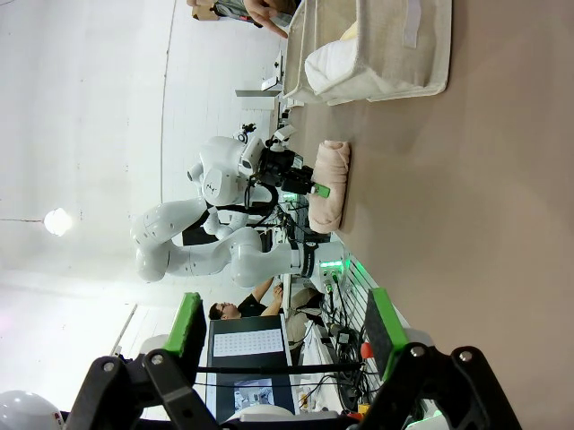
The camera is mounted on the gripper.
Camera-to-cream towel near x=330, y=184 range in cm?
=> about 73.8 cm
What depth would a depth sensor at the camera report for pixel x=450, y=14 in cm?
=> about 31.3 cm
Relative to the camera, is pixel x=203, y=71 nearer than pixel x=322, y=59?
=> no
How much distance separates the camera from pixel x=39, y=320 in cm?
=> about 302.3 cm
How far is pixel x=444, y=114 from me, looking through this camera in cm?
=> about 36.6 cm
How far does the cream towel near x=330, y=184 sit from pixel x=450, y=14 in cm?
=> about 47.1 cm
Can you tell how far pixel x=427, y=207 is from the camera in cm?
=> about 40.8 cm
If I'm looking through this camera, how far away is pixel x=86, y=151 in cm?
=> about 423.3 cm
